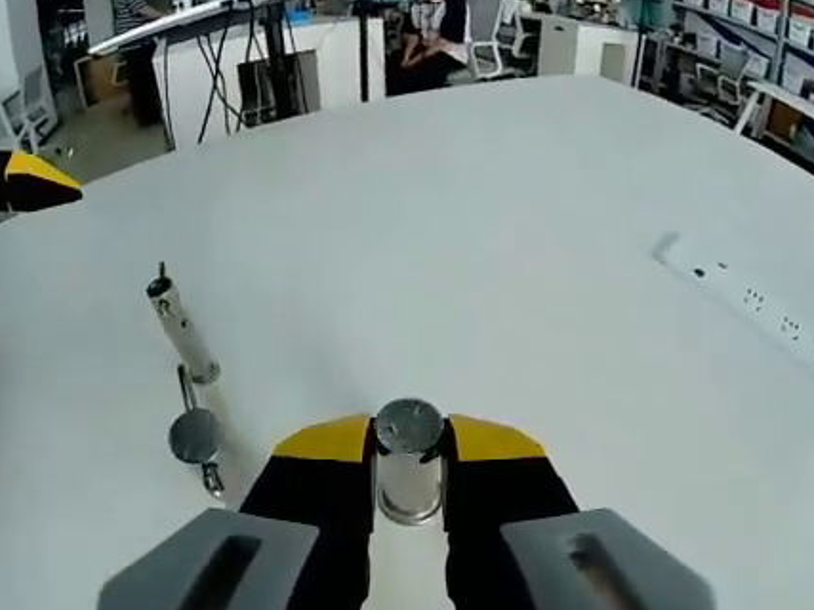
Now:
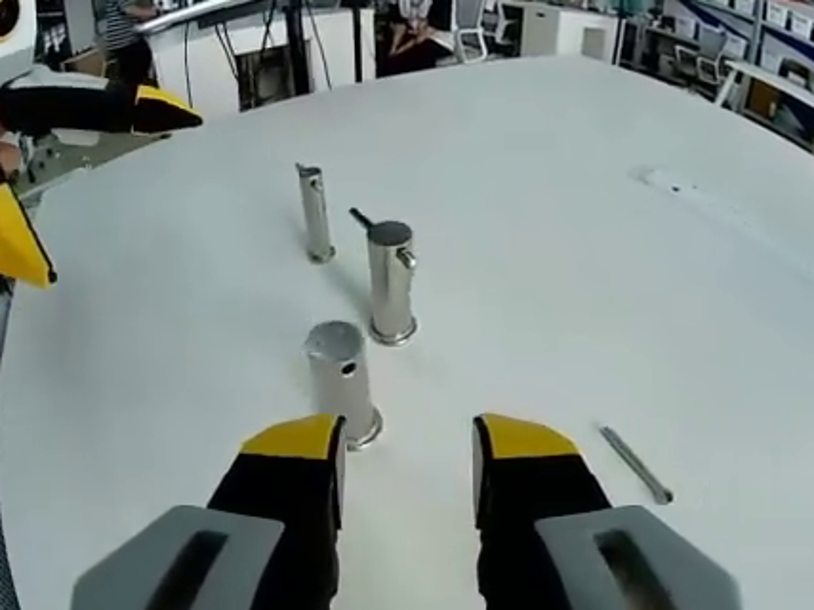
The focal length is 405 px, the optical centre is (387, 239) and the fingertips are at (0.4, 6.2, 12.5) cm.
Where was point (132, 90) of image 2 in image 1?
[3, 164]
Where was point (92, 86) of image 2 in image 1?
out of view
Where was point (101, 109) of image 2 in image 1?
out of view
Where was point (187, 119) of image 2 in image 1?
[68, 193]
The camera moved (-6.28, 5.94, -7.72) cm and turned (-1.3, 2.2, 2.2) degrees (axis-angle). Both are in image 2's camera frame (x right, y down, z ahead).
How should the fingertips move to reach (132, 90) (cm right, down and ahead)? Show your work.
Match in image 1: (3, 164)
Lens distortion: too large to triangulate
Depth ≈ 19.8 cm
Right of the camera ≈ -15.5 cm
Down from the camera ≈ -9.1 cm
From the fingertips = (right, down, depth) - fingertips = (-15.5, -9.1, 19.8) - (0.4, 6.2, 12.5) = (-15.9, -15.3, 7.3) cm
Between the fingers? no
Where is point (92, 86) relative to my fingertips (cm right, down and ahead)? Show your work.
Match in image 1: out of view, so can't triangulate
Depth ≈ 18.2 cm
Right of the camera ≈ -17.7 cm
Down from the camera ≈ -9.2 cm
From the fingertips = (right, down, depth) - fingertips = (-17.7, -9.2, 18.2) - (0.4, 6.2, 12.5) = (-18.1, -15.4, 5.7) cm
Between the fingers? no
